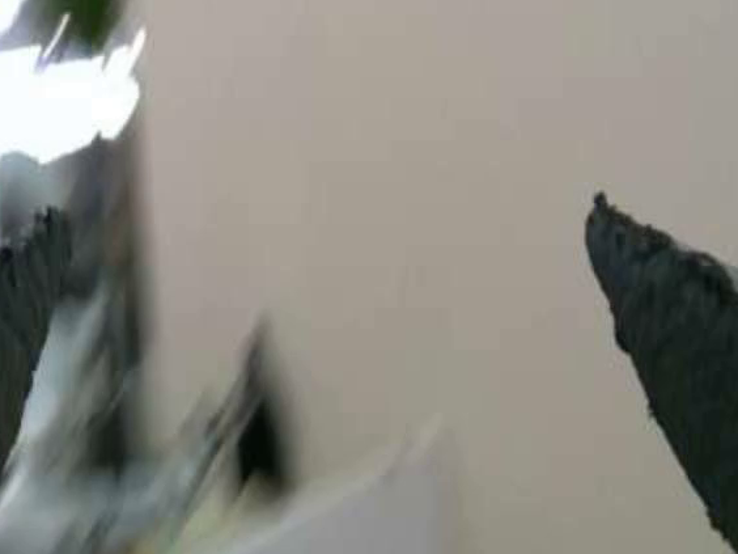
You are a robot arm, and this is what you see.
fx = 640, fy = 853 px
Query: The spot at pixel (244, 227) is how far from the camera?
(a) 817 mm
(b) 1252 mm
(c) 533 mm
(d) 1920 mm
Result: d
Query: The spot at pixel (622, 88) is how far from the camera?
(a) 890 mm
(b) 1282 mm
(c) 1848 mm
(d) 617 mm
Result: b
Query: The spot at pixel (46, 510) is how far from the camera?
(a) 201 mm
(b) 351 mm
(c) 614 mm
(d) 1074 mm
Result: d
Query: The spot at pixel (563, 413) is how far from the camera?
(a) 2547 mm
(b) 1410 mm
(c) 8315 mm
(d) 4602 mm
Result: b
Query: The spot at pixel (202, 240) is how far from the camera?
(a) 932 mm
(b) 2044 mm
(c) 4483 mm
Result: b
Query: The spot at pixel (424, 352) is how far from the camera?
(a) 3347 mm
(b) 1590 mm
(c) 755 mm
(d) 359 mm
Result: b
